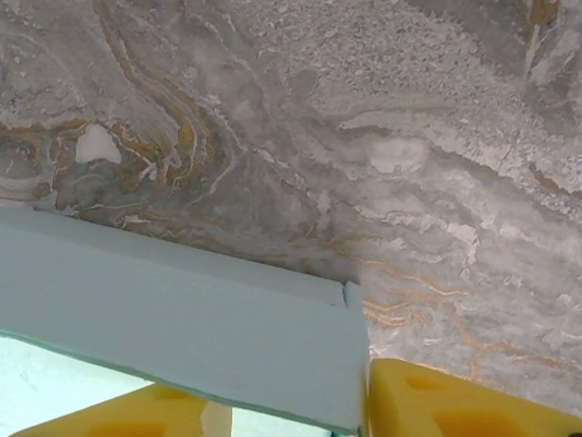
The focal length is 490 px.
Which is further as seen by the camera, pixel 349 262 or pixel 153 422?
pixel 349 262

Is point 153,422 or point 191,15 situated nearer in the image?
point 153,422

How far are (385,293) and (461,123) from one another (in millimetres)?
79

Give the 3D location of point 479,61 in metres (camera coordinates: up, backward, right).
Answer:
(0.065, -0.201, 0.078)

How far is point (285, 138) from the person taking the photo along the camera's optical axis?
212 millimetres

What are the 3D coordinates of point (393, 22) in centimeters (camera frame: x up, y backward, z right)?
(8.2, -20.3, 4.3)

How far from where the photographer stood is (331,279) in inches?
8.51

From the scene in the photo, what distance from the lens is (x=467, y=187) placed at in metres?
0.207

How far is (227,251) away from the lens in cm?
22.0

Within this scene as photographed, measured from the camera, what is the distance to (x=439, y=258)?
0.211m

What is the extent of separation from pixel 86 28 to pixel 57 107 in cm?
3.8

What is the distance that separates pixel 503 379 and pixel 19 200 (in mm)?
231

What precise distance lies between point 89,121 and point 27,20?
54 mm

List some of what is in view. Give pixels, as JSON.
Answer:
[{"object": "paper box", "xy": [140, 312]}]

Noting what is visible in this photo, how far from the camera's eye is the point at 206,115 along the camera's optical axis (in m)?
0.215

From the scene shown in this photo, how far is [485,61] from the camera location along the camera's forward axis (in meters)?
0.201

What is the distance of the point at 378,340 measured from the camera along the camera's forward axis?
0.713ft

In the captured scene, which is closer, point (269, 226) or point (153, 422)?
point (153, 422)
